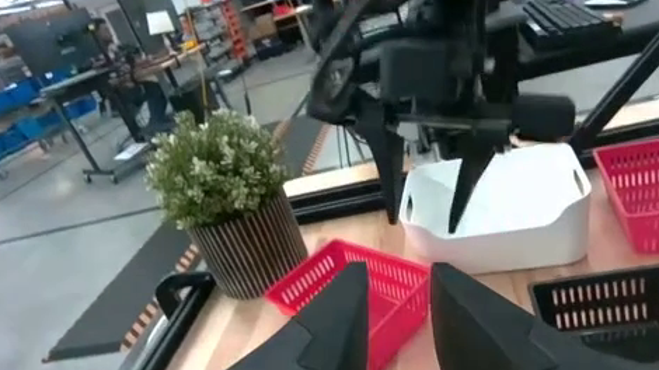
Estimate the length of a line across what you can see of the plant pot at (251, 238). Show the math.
Physical size ≈ 12.4 cm
Opposite edges: (210, 269), (299, 230)
Apparent size = √((299 - 210)² + (269 - 230)²) = 97 px
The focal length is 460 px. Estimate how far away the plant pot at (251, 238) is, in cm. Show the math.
Depth = focal length × physical size / apparent size = 460 × 12.4 / 97 = 58.8 cm
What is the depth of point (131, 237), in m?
3.10
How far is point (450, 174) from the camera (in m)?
0.62
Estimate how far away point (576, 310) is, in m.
0.40
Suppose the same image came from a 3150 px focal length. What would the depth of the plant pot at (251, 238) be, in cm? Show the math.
Depth = focal length × physical size / apparent size = 3150 × 12.4 / 97 = 402.7 cm
